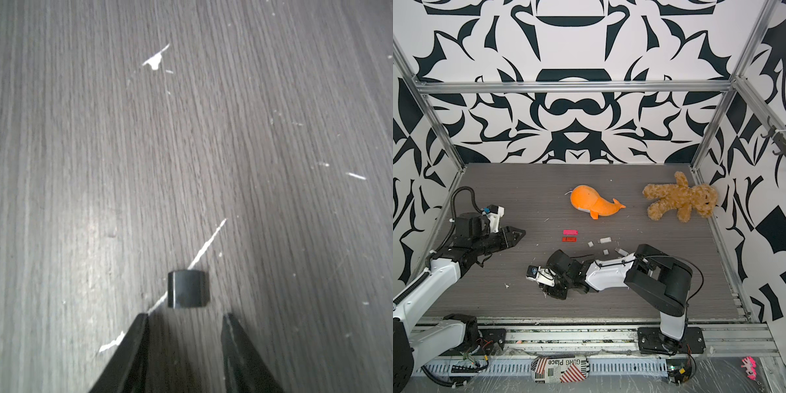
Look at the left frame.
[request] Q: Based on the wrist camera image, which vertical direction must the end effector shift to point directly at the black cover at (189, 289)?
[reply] up
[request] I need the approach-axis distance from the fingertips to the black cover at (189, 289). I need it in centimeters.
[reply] 0.7
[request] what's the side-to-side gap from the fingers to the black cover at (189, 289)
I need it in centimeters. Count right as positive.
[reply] -0.1
